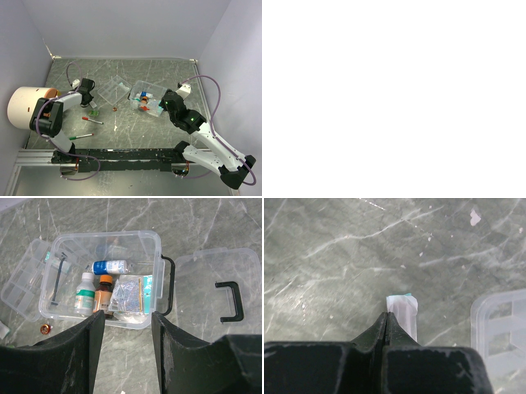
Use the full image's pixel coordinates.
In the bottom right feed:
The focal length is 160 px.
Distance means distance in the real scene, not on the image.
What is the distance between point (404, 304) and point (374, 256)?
54mm

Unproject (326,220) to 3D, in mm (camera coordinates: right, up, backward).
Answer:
(-58, 65, -133)

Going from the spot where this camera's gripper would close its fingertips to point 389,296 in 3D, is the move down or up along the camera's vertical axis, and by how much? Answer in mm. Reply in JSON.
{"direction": "up", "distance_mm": 20}

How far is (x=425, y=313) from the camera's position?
16.7cm

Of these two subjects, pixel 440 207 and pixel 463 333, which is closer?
pixel 440 207

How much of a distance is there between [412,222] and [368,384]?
13.4 centimetres

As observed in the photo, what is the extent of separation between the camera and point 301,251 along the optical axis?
13.6cm

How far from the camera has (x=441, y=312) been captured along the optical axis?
0.169 metres

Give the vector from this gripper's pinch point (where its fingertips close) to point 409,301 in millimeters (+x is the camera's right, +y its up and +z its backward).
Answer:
(14, 14, -11)

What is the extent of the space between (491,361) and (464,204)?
0.596 feet

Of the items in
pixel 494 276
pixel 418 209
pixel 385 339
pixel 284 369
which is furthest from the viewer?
pixel 494 276

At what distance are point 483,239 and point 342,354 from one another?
17.4 cm

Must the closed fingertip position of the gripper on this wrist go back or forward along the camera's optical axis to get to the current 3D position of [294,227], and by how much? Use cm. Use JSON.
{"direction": "back", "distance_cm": 1.8}

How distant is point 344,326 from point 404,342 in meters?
0.095

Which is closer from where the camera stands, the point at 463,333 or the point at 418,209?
the point at 418,209

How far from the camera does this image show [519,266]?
0.560 feet

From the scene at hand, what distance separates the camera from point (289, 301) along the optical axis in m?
0.144

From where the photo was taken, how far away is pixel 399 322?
0.535 feet

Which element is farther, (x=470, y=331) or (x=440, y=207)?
(x=470, y=331)

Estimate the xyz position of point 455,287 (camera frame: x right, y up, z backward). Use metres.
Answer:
(0.062, 0.010, -0.165)

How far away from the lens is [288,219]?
0.129m

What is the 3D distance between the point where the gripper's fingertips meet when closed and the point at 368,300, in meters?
0.031

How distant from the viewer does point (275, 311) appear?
5.68 inches

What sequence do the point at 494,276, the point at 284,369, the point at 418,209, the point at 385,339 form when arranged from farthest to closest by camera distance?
1. the point at 494,276
2. the point at 418,209
3. the point at 385,339
4. the point at 284,369

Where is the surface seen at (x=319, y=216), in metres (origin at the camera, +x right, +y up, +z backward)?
(-0.062, 0.067, -0.132)

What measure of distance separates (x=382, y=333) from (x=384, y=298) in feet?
0.214

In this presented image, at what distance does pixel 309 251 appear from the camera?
137 mm
